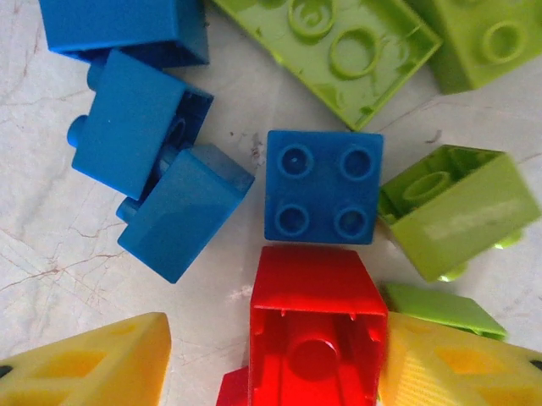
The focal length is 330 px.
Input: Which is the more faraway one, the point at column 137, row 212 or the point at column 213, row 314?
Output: the point at column 213, row 314
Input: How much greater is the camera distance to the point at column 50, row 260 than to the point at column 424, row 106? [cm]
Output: 2.1 cm
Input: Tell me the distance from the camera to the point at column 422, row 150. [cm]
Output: 10.6 cm
